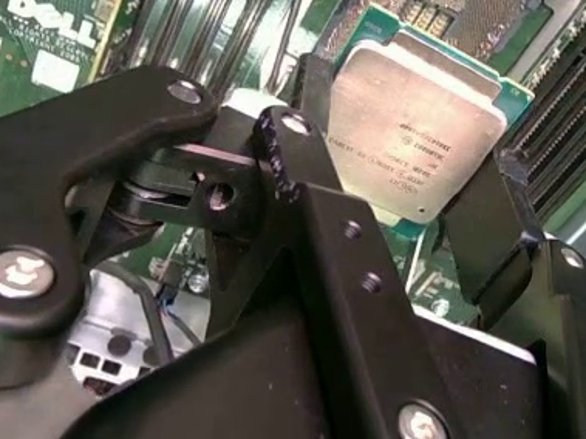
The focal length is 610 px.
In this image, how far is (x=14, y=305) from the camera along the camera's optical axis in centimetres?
6.2

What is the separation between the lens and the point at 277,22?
0.599 ft

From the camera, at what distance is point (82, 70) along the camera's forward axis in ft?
0.662

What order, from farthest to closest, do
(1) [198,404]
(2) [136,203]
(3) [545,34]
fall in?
1. (3) [545,34]
2. (2) [136,203]
3. (1) [198,404]

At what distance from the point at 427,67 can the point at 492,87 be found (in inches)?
0.66

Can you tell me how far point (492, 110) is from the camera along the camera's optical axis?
0.453ft

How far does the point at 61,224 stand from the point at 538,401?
2.66 inches

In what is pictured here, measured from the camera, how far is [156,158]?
0.101 meters

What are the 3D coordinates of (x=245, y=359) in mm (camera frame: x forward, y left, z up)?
(71, 5, -15)

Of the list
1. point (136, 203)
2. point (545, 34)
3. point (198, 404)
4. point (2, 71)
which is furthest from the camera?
point (2, 71)

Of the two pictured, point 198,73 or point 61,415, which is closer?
point 61,415

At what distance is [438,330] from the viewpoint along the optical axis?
0.292ft

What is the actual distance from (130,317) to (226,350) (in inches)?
9.35

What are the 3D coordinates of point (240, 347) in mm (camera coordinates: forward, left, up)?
(72, 6, -14)

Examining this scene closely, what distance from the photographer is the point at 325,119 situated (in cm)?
12.3

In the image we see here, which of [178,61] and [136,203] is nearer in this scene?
[136,203]

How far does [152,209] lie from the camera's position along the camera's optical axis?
10.3 cm

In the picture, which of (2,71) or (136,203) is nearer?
(136,203)

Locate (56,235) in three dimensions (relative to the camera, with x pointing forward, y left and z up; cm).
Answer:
(7.1, 2.6, -0.2)

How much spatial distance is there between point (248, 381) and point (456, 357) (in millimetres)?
33

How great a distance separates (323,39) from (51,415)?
0.472 ft

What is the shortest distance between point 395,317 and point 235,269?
1.58 inches

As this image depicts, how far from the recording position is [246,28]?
7.26 inches
